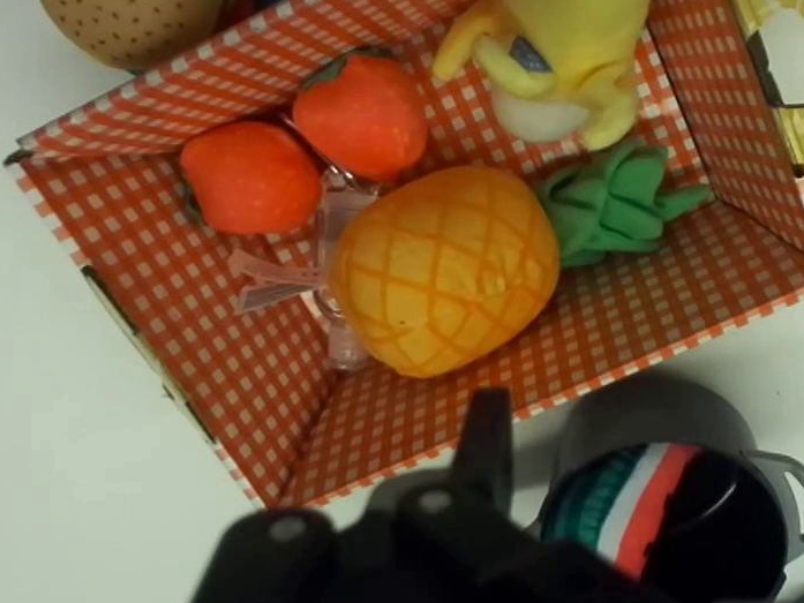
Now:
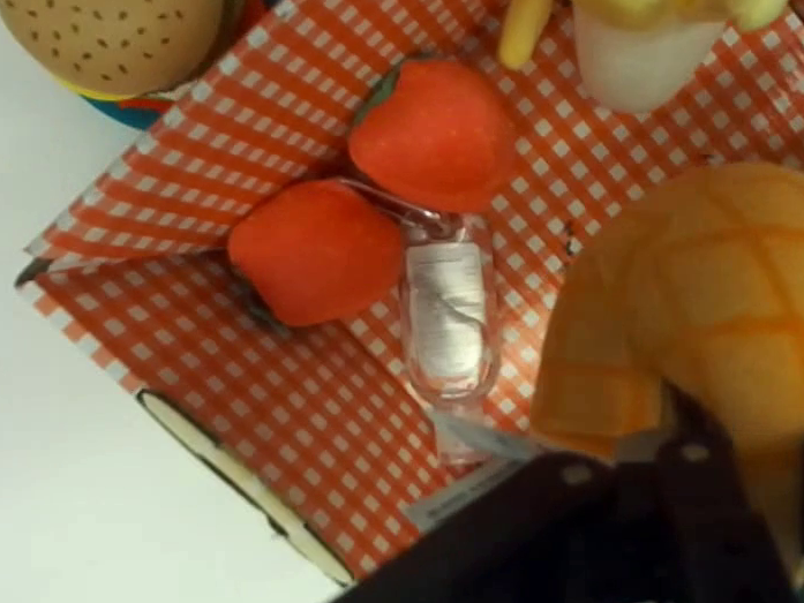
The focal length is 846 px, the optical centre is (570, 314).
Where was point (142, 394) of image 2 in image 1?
[85, 270]
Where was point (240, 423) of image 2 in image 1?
[157, 304]
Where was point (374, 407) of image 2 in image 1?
[269, 305]
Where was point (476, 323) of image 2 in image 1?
hidden
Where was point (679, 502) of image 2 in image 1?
on the gripper
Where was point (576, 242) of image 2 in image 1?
hidden
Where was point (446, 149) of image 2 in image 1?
[367, 137]
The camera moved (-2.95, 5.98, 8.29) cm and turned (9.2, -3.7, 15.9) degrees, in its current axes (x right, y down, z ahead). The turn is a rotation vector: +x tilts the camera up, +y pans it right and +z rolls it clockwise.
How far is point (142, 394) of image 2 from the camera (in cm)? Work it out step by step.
Same point in image 1: (85, 270)
Lens distortion: small
Corrected for the turn = (85, 270) rotated by (-9.2, 3.7, -15.9) degrees = (172, 529)
Parallax in y = 529 - 394 = 135 px
Pixels from centre = 529 - 314 = 215 px
Depth = (focal length * move down - pixels from centre * move ahead) / parallax = (846 * 5.98 - 215 * 8.29) / 135 = (5059.08 - 1782.35) / 135 = 3276.73 / 135 = 24.3 cm
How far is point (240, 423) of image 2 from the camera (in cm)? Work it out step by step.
Same point in image 1: (157, 304)
Lens distortion: small
Corrected for the turn = (157, 304) rotated by (-9.2, 3.7, -15.9) degrees = (246, 543)
Parallax in y = 543 - 423 = 120 px
Pixels from centre = 543 - 314 = 229 px
Depth = (focal length * move down - pixels from centre * move ahead) / parallax = (846 * 5.98 - 229 * 8.29) / 120 = (5059.08 - 1898.41) / 120 = 3160.67 / 120 = 26.3 cm
